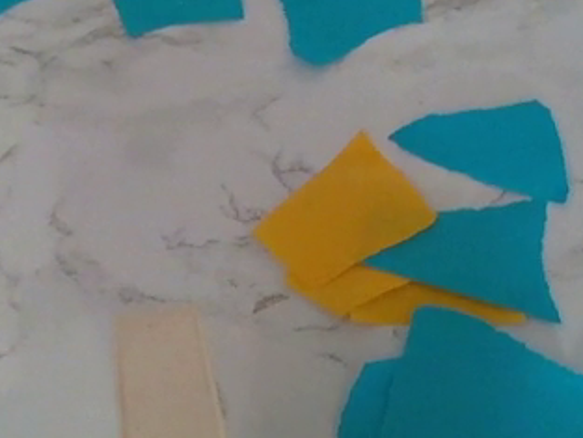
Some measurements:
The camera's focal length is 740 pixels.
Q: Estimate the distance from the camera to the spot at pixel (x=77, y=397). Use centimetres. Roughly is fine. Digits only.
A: 28
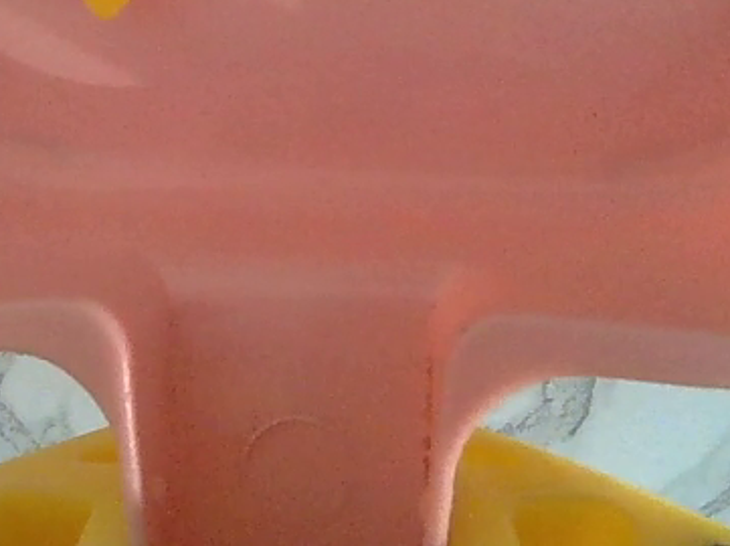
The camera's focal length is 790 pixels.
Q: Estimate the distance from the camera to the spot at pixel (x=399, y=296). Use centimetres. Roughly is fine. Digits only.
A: 7
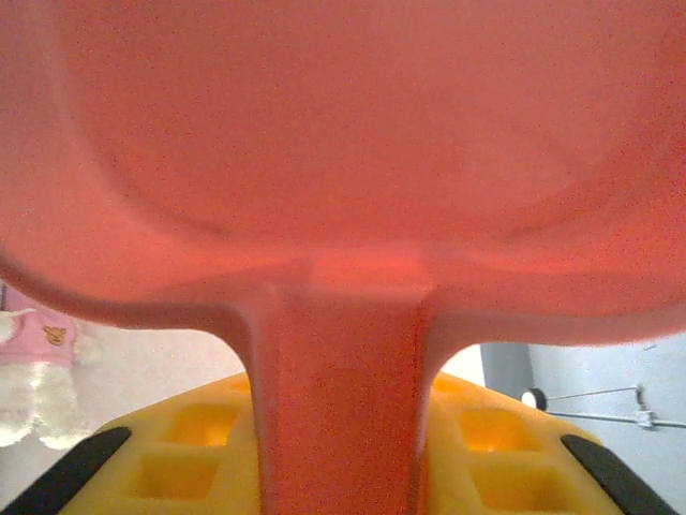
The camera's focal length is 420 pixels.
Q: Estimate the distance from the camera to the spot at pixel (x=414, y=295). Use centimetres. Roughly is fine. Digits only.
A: 6
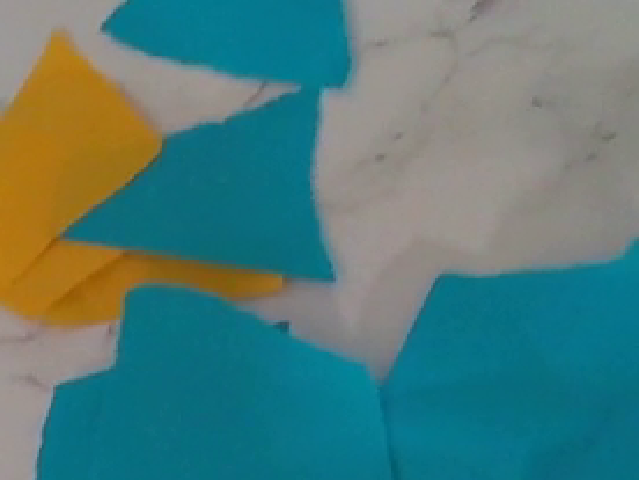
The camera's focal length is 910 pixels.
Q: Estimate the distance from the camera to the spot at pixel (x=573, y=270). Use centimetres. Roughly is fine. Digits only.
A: 19
